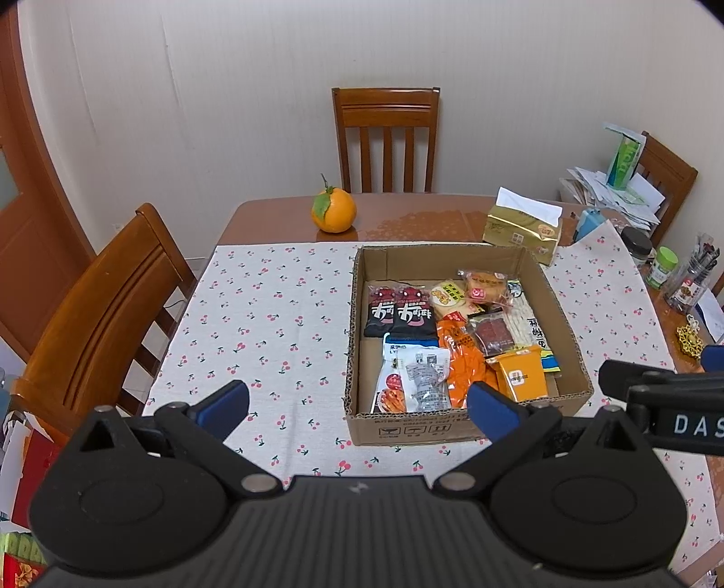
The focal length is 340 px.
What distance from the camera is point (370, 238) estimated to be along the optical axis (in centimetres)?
58.4

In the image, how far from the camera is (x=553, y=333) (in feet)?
1.200

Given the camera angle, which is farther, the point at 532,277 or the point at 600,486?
the point at 532,277

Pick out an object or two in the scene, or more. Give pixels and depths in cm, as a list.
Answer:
- orange pouch (462,362): 35.5 cm
- gold tissue pack (521,226): 50.3 cm
- cardboard box (561,317): 34.4 cm
- silver packet (421,376): 34.5 cm
- orange-yellow box (521,373): 31.8 cm

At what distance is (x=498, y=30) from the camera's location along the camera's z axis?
0.827 meters

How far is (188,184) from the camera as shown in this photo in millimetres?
1326

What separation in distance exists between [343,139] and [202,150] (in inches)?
24.12

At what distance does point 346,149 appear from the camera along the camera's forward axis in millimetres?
1141

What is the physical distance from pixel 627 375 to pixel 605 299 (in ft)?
1.481

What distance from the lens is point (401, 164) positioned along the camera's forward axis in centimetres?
122.0

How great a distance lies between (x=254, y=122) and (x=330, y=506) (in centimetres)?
138.1

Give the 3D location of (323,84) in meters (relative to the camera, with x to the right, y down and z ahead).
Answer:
(-0.127, -0.803, 1.038)

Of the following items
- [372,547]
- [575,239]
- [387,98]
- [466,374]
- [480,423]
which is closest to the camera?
[372,547]

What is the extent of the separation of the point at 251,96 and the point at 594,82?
54.54 inches

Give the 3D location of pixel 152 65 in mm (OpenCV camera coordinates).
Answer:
(-826, -961, 901)

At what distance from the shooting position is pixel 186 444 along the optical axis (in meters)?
0.071

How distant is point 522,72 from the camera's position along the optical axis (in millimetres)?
934

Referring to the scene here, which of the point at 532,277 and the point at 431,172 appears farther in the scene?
the point at 431,172
